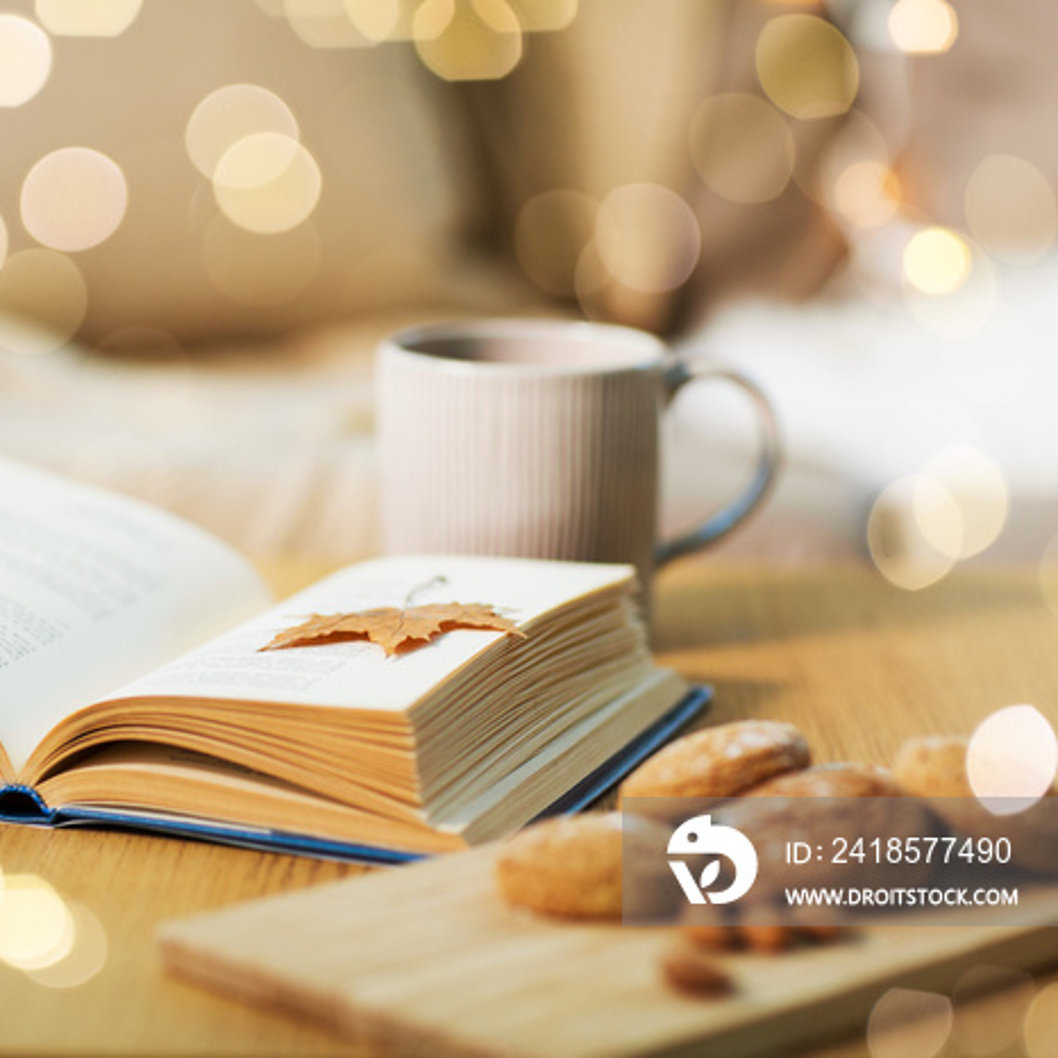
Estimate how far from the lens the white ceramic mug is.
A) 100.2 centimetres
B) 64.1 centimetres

B) 64.1 centimetres

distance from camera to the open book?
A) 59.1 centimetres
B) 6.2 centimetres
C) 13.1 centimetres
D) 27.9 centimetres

A) 59.1 centimetres

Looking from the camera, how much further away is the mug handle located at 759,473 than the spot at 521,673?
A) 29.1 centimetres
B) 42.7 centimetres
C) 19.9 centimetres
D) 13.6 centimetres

D) 13.6 centimetres

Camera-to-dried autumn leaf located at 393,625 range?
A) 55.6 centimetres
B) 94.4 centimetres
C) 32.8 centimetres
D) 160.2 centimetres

A) 55.6 centimetres

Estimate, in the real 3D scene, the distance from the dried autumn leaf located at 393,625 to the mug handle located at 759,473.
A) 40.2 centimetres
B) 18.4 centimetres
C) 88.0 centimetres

B) 18.4 centimetres

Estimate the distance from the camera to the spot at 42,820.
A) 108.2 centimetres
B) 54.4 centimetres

B) 54.4 centimetres

